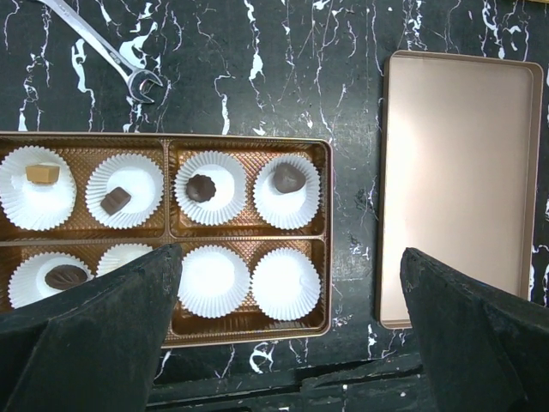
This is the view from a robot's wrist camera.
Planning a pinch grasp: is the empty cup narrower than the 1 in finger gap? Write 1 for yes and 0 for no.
0
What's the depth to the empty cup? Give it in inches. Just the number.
15.4
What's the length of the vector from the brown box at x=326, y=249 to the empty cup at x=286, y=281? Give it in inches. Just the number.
2.2
